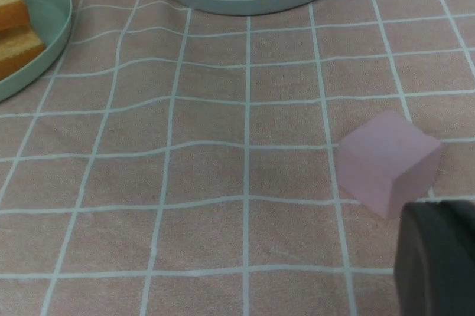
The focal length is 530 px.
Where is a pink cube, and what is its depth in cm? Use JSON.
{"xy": [387, 162], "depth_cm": 25.0}
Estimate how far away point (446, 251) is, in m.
0.091
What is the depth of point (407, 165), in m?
0.248
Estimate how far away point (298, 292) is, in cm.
24.6
